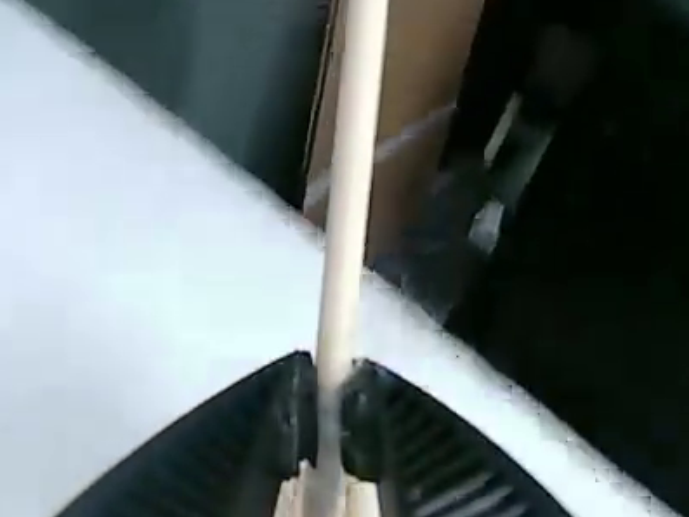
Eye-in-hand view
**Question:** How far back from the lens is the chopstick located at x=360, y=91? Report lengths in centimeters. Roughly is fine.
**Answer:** I'd say 14 centimeters.

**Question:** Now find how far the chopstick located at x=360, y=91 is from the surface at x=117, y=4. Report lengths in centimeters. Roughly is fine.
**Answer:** Somewhere around 81 centimeters.

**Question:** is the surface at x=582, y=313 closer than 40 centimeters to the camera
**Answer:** No.

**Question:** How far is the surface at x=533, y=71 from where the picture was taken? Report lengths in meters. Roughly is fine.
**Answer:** I'd say 1.83 meters.

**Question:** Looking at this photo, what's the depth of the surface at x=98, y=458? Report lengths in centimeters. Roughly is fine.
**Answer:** 36 centimeters or so.

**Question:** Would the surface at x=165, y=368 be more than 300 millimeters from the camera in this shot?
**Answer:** Yes.

